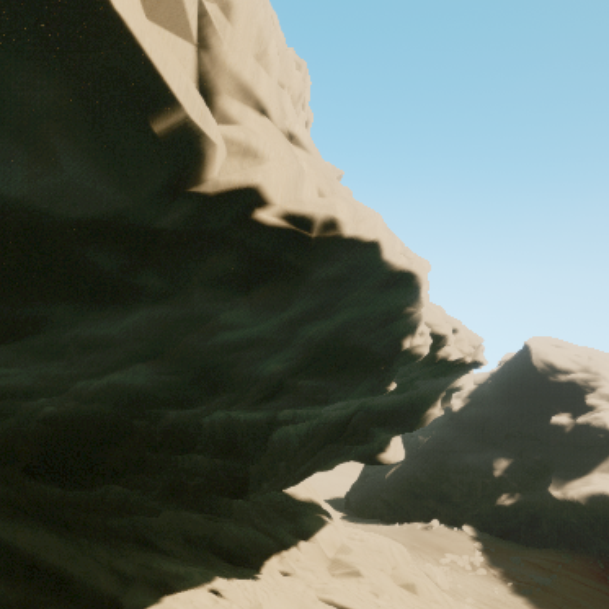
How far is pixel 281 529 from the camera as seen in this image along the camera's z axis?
2036cm

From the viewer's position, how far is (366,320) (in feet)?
33.5

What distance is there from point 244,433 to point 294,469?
8911mm

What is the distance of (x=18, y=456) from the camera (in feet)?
36.8

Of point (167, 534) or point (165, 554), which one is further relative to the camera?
point (167, 534)

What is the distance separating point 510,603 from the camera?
36.6 metres

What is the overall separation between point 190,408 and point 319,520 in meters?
13.3

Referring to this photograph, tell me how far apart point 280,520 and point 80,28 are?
67.4ft

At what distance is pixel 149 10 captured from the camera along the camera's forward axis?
13.4ft

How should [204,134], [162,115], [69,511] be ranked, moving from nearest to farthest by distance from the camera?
1. [162,115]
2. [204,134]
3. [69,511]

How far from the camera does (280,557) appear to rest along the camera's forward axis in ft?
61.6

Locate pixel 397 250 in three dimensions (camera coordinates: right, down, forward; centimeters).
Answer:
(142, -89, 873)

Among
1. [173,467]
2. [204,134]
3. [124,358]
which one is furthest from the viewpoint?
[173,467]

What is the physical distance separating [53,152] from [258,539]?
17246 millimetres

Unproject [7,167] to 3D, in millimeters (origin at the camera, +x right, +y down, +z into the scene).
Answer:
(-2714, -1249, 4337)

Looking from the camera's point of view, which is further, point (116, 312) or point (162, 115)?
point (116, 312)

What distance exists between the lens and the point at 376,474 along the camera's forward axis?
63.5 m

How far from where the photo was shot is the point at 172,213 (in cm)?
554

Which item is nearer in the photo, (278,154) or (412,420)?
(278,154)

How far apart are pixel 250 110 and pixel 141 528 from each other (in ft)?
49.2

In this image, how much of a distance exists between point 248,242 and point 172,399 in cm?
511

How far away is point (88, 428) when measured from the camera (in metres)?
11.3

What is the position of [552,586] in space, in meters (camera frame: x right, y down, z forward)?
(15.71, 18.37, 38.34)
